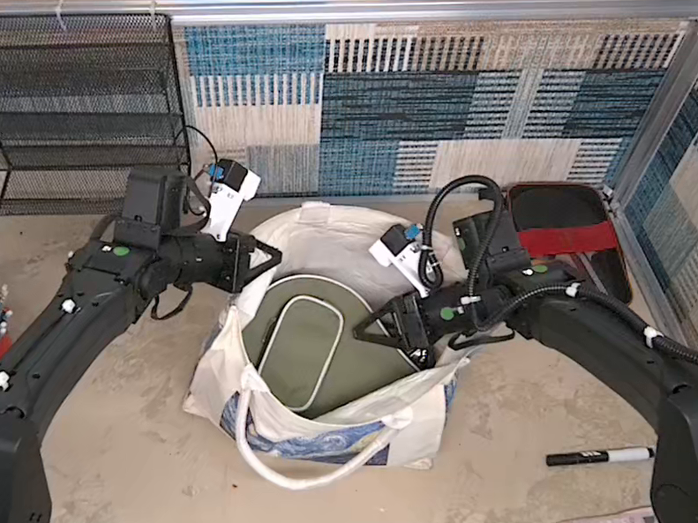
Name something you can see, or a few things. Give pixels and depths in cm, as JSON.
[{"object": "black wire mesh shelf", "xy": [85, 103], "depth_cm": 111.7}]
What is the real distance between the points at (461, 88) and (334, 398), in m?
0.583
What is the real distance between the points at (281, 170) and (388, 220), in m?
0.421
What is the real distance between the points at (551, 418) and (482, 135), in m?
0.500
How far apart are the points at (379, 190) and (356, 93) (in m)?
0.224
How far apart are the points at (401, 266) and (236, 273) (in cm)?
20.4
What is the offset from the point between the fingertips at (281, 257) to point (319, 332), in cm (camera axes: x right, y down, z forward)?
4.9, 9.4, -0.3
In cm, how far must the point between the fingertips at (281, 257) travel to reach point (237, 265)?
10.8
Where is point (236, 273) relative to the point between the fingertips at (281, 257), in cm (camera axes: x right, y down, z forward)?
-5.1, 1.9, -9.5
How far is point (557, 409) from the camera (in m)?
0.969
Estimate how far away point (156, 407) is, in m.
0.976
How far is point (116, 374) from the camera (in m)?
1.009
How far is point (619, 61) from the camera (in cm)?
106.2
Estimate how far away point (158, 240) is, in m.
0.681
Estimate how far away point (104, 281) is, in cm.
61.1
